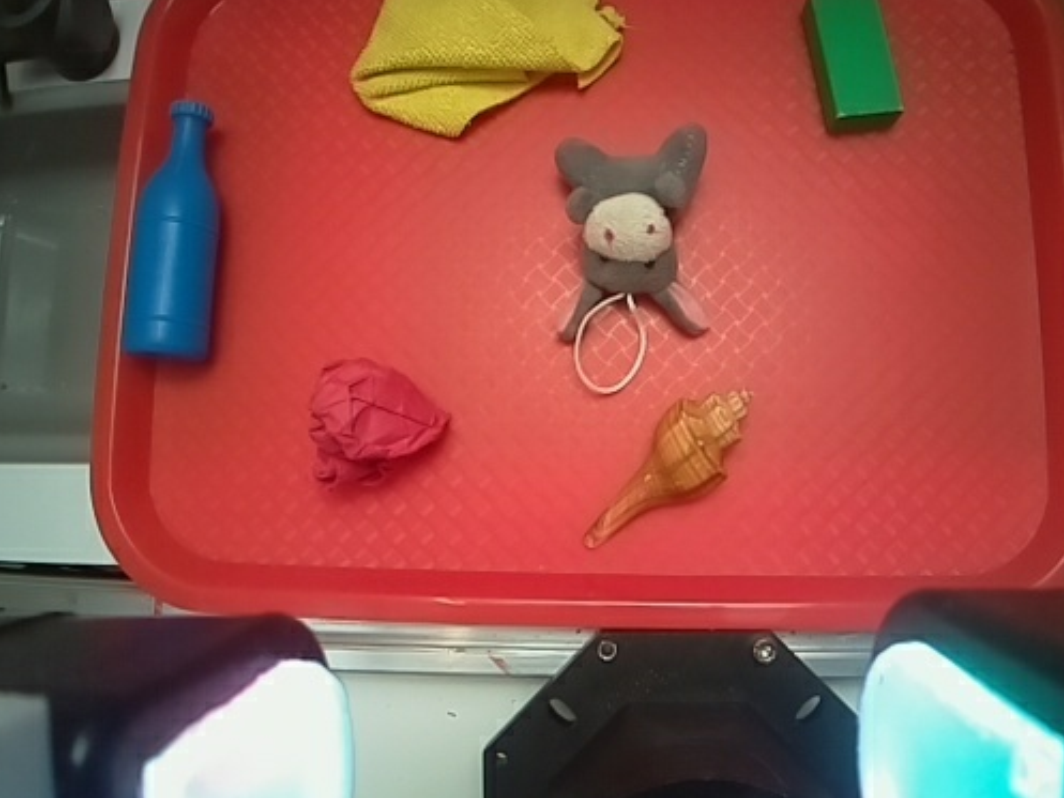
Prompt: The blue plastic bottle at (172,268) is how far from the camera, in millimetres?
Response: Close to 282 millimetres.

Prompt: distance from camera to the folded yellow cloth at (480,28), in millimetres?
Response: That's 298 millimetres.

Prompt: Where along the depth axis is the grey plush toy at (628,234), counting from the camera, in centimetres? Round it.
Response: Approximately 27 centimetres.

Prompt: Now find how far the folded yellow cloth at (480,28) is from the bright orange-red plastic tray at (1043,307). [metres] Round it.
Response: Close to 0.27 metres.

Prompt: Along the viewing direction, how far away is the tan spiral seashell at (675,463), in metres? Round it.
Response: About 0.27 metres.

